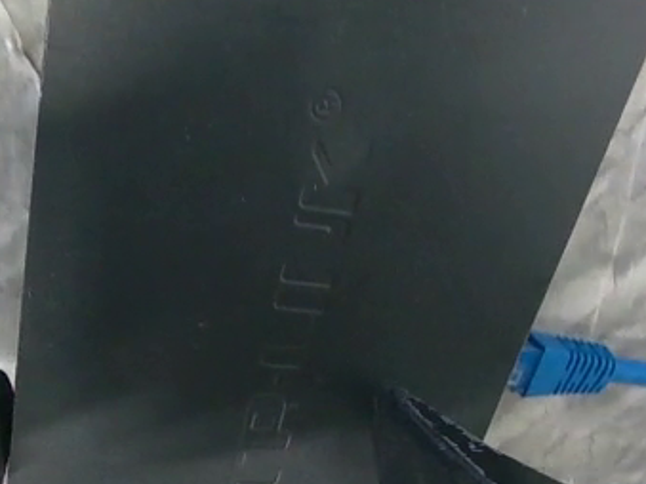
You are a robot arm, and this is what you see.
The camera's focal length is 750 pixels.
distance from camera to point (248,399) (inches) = 5.6
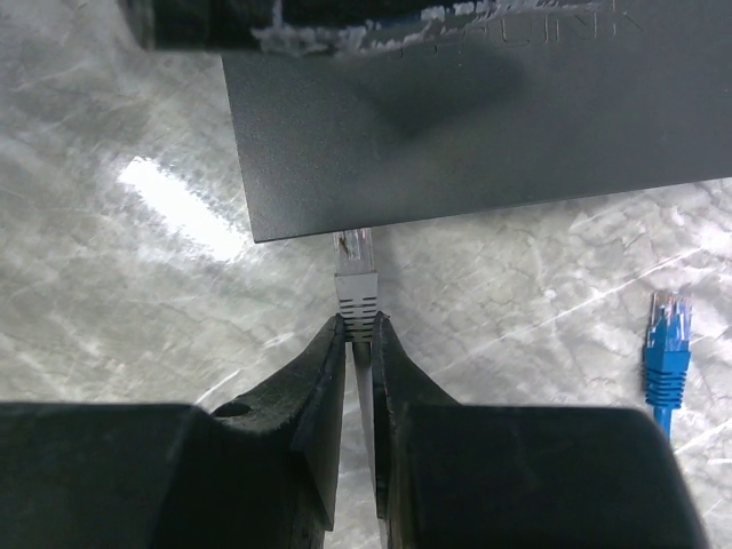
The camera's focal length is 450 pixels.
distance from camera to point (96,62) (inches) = 5.5
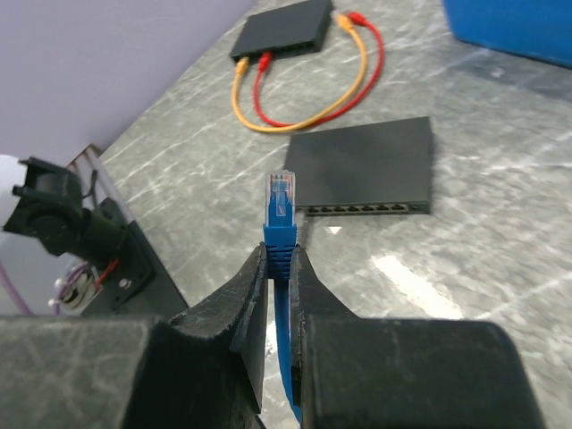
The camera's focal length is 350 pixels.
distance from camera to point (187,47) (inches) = 27.4
